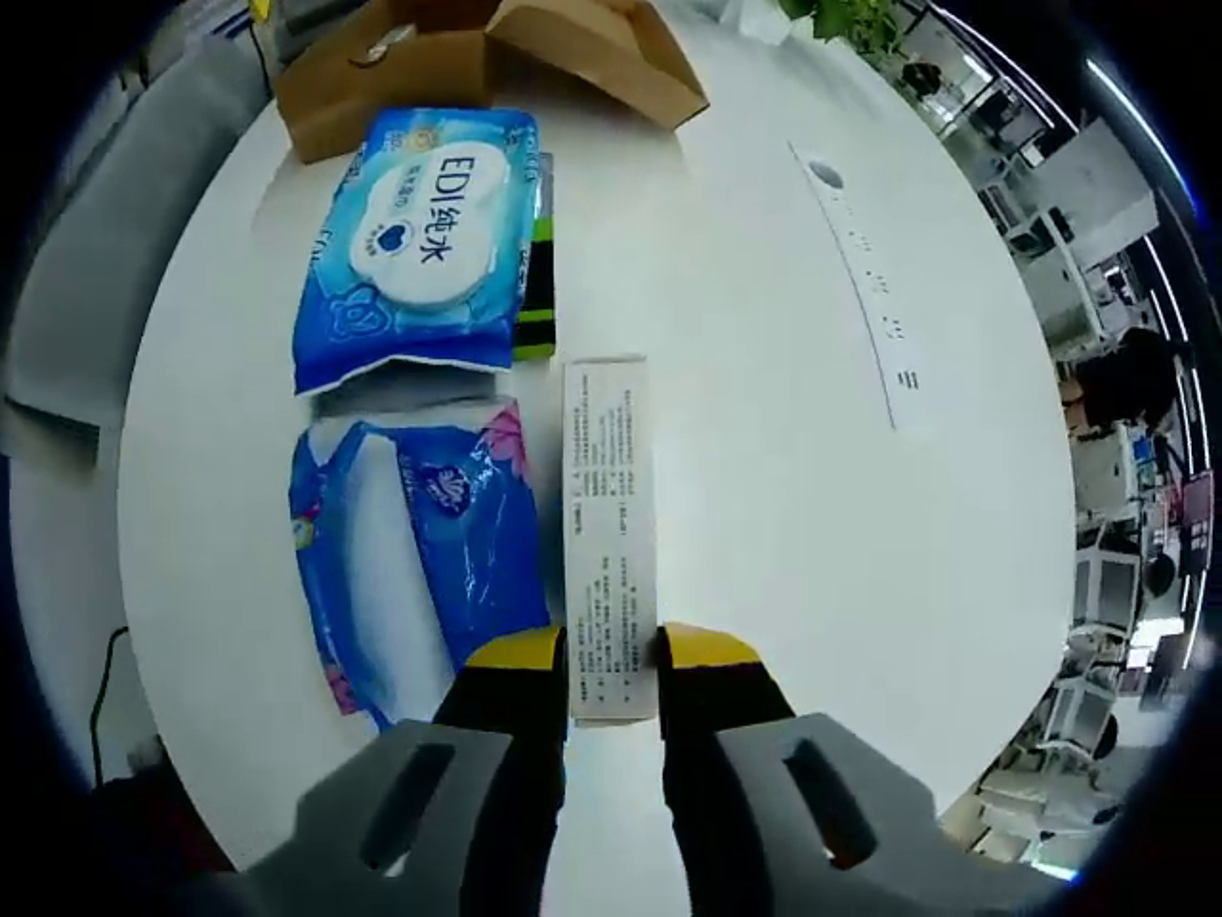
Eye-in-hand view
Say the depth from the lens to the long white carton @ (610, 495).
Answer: 0.123 m
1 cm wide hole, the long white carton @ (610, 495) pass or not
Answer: No
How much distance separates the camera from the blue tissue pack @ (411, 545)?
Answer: 0.109 m
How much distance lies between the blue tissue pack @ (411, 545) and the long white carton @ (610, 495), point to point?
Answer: 0.064 m
